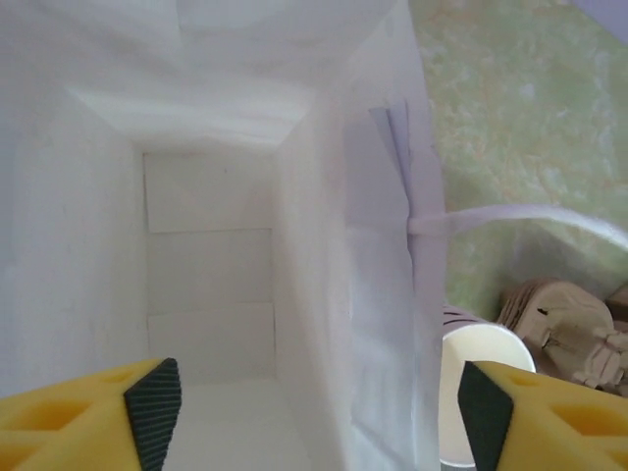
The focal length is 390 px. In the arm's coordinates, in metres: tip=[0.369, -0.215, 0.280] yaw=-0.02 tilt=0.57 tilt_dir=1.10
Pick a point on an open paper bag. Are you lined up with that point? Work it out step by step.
Open paper bag: at (212, 255)
Spot straight below the gripper: (241, 266)
Offset right in the image ~ -0.025 m
Offset up in the image ~ 0.009 m
Image right, in the arm's axes = (cos(yaw), sin(yaw)) = (cos(-0.02), sin(-0.02)) = (1.000, -0.020)
Image up, in the arm's axes = (-sin(yaw), cos(yaw)) = (0.020, 1.000)
Move = offset right * image right + offset up * image up = -0.025 * (1.000, -0.020) + 0.009 * (0.020, 1.000) = (-0.025, 0.009) m
New position = tip + move = (0.369, -0.215) + (-0.025, 0.009) = (0.344, -0.206) m
Distance to move = sqrt((-0.025)**2 + 0.009**2) = 0.027 m
Lined up (within 0.02 m)? 0.027 >= 0.02, so no
